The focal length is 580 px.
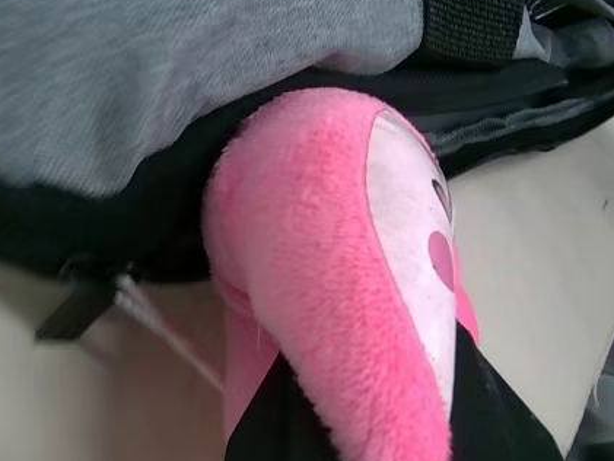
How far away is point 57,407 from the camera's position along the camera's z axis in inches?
3.94

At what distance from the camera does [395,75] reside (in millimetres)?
129

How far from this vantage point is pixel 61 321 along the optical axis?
0.105 metres

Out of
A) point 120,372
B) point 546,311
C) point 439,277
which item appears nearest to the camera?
point 439,277

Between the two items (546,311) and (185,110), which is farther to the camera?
(546,311)

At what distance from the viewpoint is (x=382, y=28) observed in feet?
0.385

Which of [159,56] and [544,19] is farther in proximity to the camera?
[544,19]

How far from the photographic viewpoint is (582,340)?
0.631ft

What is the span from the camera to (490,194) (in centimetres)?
20.3

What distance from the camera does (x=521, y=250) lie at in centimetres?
19.8

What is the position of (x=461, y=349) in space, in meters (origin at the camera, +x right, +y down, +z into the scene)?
(0.018, 0.014, 0.067)

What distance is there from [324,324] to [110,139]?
50mm

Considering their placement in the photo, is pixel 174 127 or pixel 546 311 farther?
pixel 546 311

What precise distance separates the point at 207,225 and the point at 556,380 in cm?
13.5

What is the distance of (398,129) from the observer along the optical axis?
0.080 meters

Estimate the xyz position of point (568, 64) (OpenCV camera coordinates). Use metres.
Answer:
(0.096, -0.061, 0.214)

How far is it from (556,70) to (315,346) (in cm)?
17.9

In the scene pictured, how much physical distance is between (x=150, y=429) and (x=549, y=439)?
0.243 ft

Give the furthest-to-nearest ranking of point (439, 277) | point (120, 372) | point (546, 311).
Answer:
point (546, 311) > point (120, 372) > point (439, 277)

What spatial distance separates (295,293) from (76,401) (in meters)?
0.061

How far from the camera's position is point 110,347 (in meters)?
0.108

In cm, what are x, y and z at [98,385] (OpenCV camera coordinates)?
(-3.9, 2.9, 10.5)
